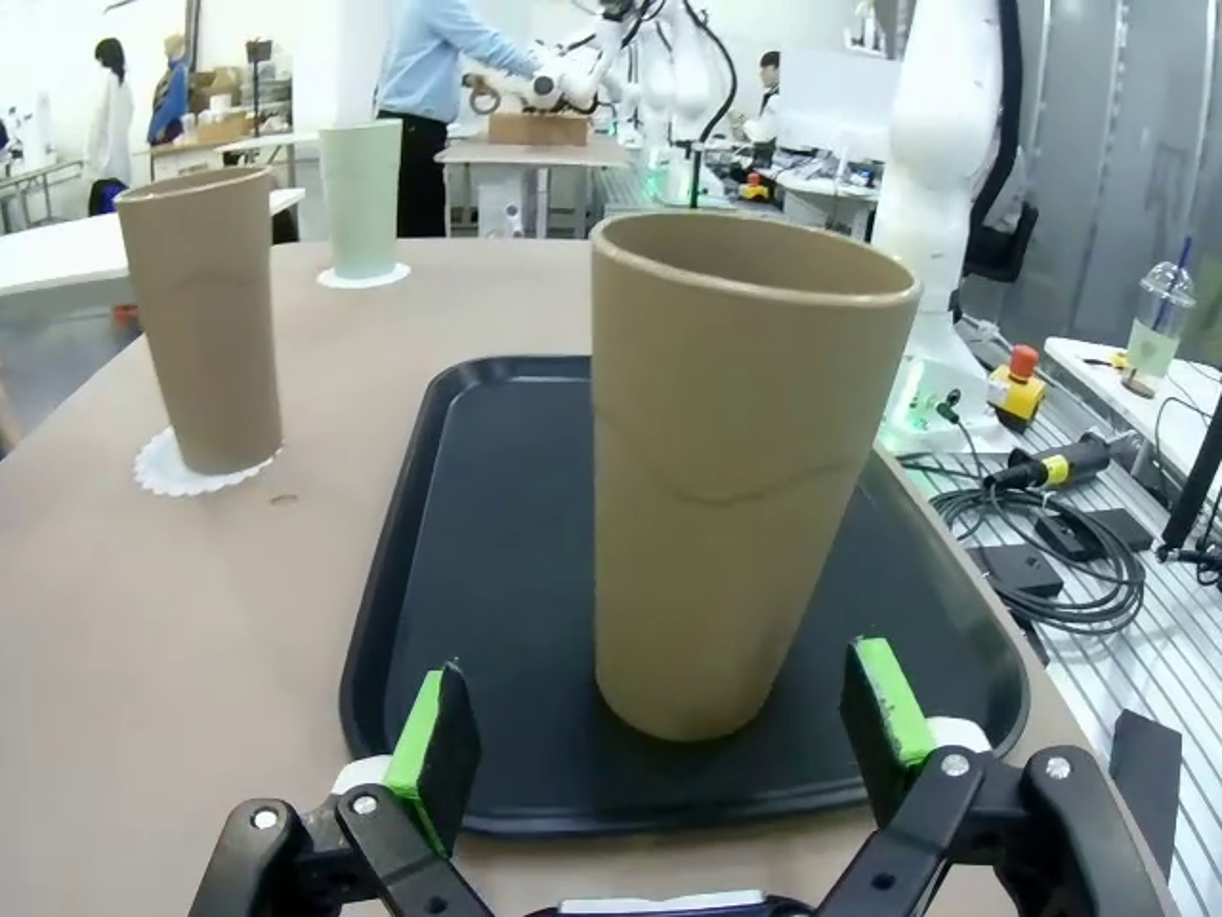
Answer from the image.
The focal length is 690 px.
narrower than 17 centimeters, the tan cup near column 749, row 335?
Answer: Yes
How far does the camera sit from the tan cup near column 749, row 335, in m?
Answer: 0.140
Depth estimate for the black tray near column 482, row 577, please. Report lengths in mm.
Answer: 293
